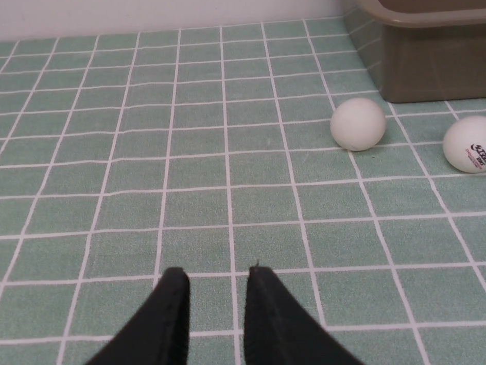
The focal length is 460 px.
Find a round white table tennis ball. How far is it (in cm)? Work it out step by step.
Location: (474, 146)
Edge pixels: (475, 115), (475, 172)
Size in pixels = 172 − 115 = 57 px
Actual size ≈ 4.0 cm
Depth = focal length × actual size ÷ size in pixels = 460 × 4.0 ÷ 57 = 32.3 cm
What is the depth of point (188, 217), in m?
0.327
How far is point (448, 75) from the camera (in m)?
0.379
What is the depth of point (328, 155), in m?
0.365
